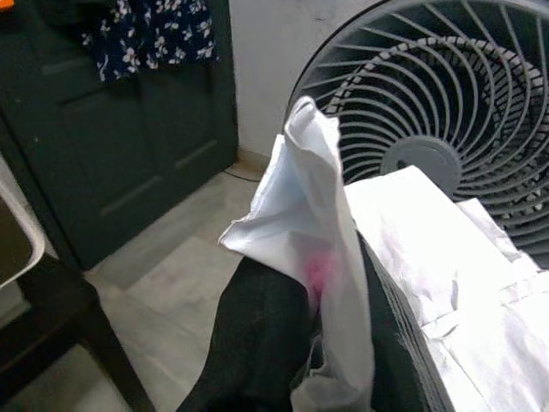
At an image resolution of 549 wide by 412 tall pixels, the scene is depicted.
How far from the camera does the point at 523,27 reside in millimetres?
218

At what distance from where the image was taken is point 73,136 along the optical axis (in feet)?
2.918

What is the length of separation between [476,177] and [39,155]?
3.065 ft

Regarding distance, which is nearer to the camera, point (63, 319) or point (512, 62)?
point (512, 62)

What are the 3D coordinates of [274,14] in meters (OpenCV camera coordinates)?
(-0.003, -0.601, 1.106)

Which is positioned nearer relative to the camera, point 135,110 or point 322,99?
point 322,99

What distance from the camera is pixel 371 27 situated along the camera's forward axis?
0.258 meters

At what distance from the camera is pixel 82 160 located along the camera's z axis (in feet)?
3.029

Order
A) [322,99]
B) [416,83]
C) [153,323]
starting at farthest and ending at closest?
[153,323] > [322,99] > [416,83]

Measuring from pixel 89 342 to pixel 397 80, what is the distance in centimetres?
55.6

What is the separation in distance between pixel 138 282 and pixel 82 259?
17.7 cm

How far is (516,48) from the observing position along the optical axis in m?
0.221

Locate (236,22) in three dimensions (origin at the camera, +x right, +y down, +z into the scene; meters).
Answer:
(-0.132, -0.617, 1.190)

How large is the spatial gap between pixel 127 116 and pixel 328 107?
0.848m

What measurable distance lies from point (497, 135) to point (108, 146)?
961 millimetres

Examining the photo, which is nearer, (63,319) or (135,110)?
(63,319)

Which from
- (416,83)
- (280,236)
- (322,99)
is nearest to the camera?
(280,236)

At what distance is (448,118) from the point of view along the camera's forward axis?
252mm

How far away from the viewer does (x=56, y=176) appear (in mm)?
883

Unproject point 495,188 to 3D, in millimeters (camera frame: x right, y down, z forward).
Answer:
(161, -11, 254)

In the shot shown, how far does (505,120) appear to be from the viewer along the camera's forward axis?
23.8 centimetres

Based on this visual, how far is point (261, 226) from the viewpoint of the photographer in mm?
71

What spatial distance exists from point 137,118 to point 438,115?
0.939 metres
